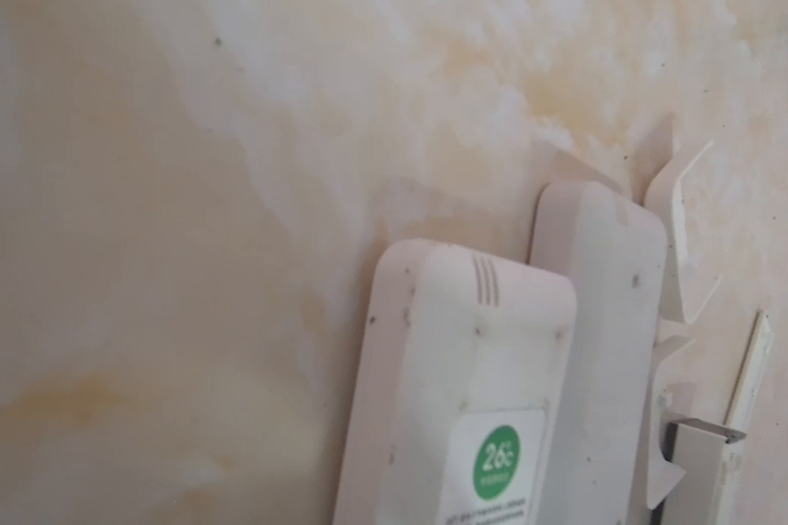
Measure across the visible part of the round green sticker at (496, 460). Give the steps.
Real size ≈ 1.5 cm
Edge pixels: (479, 496), (513, 428)
Size in the image = √((513 − 479)² + (496 − 428)²) = 76 px
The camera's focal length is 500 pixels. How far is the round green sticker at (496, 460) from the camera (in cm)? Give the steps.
Distance = focal length × real size ÷ size in the image = 500 × 1.5 ÷ 76 = 9.9 cm
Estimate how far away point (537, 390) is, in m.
0.108
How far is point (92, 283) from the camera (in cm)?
7.0
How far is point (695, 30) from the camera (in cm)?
18.2
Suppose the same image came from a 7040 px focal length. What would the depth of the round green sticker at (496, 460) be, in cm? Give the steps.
Distance = focal length × real size ÷ size in the image = 7040 × 1.5 ÷ 76 = 138.9 cm
